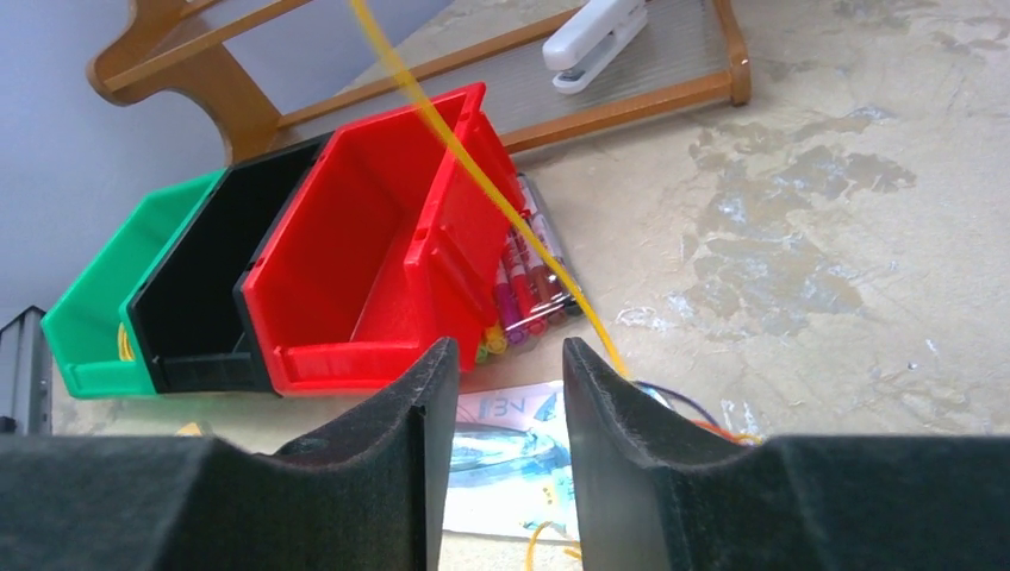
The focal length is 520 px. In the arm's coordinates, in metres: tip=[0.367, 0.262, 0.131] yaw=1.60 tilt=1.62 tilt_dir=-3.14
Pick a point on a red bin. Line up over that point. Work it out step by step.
Red bin: at (369, 282)
Spot straight below the gripper: (614, 492)
Offset right in the picture ~ -0.146 m
Offset up in the picture ~ 0.158 m
Picture right, in the arm's axes = (cos(yaw), sin(yaw)) = (cos(1.60), sin(1.60)) = (-0.029, 1.000)
Picture up, in the arm's axes = (-sin(yaw), cos(yaw)) = (-1.000, -0.029)
Move = offset right * picture right + offset up * picture up = -0.146 * (-0.029, 1.000) + 0.158 * (-1.000, -0.029) = (-0.154, -0.151) m
Goal = tip + move = (0.367, 0.262) + (-0.154, -0.151) = (0.213, 0.111) m
Length of the move = sqrt((-0.154)**2 + (-0.151)**2) = 0.216 m
Lined up to begin with (within 0.02 m)? 0.216 >= 0.02, so no
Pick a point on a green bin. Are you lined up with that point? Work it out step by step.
Green bin: at (86, 315)
Spot straight below the gripper: (614, 492)
Offset right in the picture ~ -0.392 m
Offset up in the picture ~ 0.174 m
Picture right, in the arm's axes = (cos(yaw), sin(yaw)) = (cos(1.60), sin(1.60)) = (-0.029, 1.000)
Picture up, in the arm's axes = (-sin(yaw), cos(yaw)) = (-1.000, -0.029)
Move = offset right * picture right + offset up * picture up = -0.392 * (-0.029, 1.000) + 0.174 * (-1.000, -0.029) = (-0.163, -0.397) m
Goal = tip + move = (0.367, 0.262) + (-0.163, -0.397) = (0.204, -0.135) m
Length of the move = sqrt((-0.163)**2 + (-0.397)**2) = 0.429 m
Lined up (within 0.02 m)? 0.429 >= 0.02, so no
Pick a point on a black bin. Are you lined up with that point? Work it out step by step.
Black bin: at (176, 324)
Spot straight below the gripper: (614, 492)
Offset right in the picture ~ -0.276 m
Offset up in the picture ~ 0.135 m
Picture right, in the arm's axes = (cos(yaw), sin(yaw)) = (cos(1.60), sin(1.60)) = (-0.029, 1.000)
Picture up, in the arm's axes = (-sin(yaw), cos(yaw)) = (-1.000, -0.029)
Move = offset right * picture right + offset up * picture up = -0.276 * (-0.029, 1.000) + 0.135 * (-1.000, -0.029) = (-0.127, -0.280) m
Goal = tip + move = (0.367, 0.262) + (-0.127, -0.280) = (0.240, -0.018) m
Length of the move = sqrt((-0.127)**2 + (-0.280)**2) = 0.307 m
Lined up (within 0.02 m)? 0.307 >= 0.02, so no
